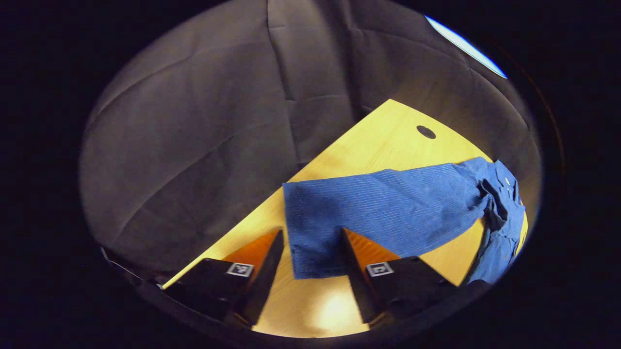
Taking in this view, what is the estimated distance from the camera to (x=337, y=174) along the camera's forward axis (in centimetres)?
20.3

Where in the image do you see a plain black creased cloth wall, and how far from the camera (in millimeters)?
(204,121), 359 millimeters

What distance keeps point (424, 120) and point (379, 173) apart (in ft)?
0.893

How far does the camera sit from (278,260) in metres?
0.122

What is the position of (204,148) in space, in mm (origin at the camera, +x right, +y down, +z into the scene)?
(-346, -116, 413)

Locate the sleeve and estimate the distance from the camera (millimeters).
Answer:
(384, 209), 165 millimeters

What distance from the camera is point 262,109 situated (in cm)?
45.0

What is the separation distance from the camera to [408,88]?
0.293 metres

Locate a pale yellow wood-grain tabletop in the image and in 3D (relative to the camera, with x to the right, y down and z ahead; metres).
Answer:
(384, 145), at (0.125, -0.066, 0.237)

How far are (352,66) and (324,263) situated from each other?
0.549 metres

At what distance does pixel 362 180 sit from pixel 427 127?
270 mm

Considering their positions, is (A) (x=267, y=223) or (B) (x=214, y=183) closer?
(A) (x=267, y=223)

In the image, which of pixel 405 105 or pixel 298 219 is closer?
pixel 298 219

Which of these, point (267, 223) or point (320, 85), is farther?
point (320, 85)

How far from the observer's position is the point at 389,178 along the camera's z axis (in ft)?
0.622

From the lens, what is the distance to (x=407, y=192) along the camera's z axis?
0.177 m

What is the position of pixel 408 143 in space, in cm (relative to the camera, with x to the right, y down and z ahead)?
(17.9, -7.6, 23.6)

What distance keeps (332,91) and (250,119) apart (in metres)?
0.306

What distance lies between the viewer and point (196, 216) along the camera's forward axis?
1.644 feet

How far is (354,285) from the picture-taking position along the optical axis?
0.255 feet
